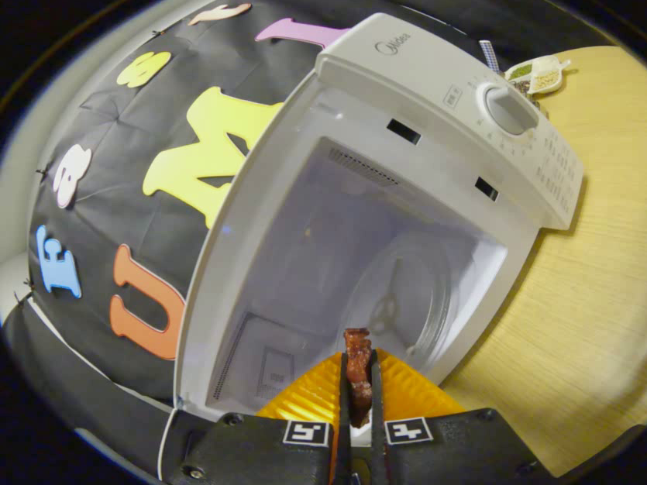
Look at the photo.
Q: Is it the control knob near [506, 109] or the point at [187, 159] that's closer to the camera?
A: the control knob near [506, 109]
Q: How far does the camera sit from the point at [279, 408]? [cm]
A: 7.6 centimeters
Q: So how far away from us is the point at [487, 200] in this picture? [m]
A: 0.147 meters
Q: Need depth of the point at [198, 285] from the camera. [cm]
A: 13.0 centimeters
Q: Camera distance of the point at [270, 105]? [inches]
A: 19.9 inches
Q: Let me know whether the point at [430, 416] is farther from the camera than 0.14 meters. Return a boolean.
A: false
